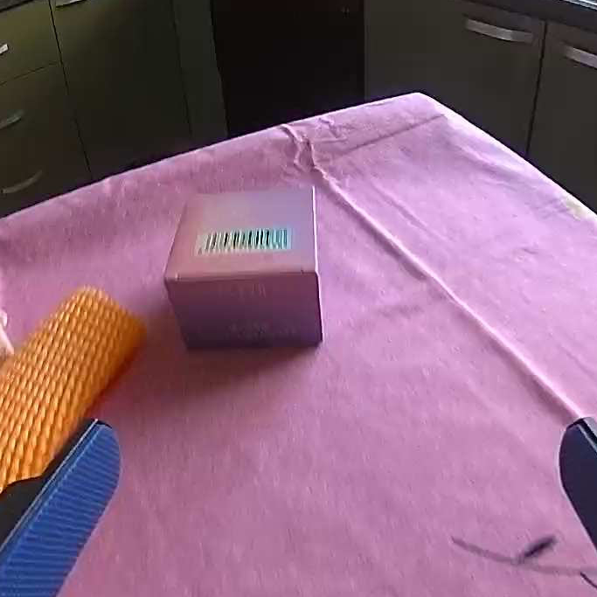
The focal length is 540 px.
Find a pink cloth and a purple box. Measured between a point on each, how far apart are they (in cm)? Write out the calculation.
Pink cloth: at (343, 579), depth ≈ 19.4 cm
Purple box: at (246, 268), depth ≈ 25.6 cm
Offset across the image ≈ 13.4 cm
Depth offset = 25.6 - 19.4 = 6.2 cm
Straight-line distance = √(offset across the image² + depth offset²) = √(13.4² + 6.2²) = 14.8 cm
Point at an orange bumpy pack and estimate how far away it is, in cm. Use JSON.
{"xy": [38, 395], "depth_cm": 23.3}
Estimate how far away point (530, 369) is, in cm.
27.3
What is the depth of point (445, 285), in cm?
32.5
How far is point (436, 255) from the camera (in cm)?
34.6
